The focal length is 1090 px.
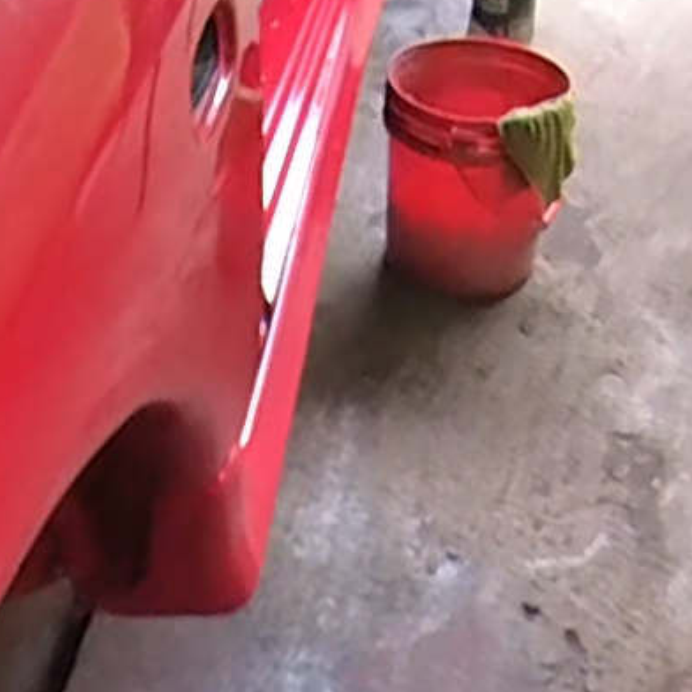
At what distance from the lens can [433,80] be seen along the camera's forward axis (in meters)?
1.78

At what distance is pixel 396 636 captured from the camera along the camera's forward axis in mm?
1354

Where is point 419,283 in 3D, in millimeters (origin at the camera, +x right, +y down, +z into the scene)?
(125, -107, 1853)

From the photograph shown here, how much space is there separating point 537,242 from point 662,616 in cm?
71.3

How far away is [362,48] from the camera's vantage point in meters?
1.43

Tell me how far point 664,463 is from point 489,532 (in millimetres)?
295

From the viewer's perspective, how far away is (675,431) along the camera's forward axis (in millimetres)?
1633

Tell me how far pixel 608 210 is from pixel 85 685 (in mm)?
1304

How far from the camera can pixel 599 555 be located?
1.45 metres

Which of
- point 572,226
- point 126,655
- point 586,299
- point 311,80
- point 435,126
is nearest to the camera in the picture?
point 311,80

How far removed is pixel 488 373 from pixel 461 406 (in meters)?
0.09

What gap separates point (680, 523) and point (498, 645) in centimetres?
33.3

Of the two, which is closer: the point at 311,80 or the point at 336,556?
the point at 311,80

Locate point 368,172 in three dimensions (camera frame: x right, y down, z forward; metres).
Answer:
(0.046, -0.358, 2.233)

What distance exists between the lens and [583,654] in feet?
4.42

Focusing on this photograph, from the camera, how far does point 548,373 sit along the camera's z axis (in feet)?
5.71

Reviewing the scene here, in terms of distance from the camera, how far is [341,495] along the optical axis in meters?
1.56

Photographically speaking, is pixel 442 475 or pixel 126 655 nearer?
pixel 126 655

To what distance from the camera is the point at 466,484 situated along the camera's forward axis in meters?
1.56

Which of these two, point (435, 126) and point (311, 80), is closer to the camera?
point (311, 80)

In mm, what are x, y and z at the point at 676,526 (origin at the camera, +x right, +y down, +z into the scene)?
(460, 252, 1497)

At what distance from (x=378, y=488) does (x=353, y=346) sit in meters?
0.29

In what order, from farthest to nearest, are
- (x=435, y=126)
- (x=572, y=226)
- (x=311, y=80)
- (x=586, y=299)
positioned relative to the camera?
(x=572, y=226) → (x=586, y=299) → (x=435, y=126) → (x=311, y=80)
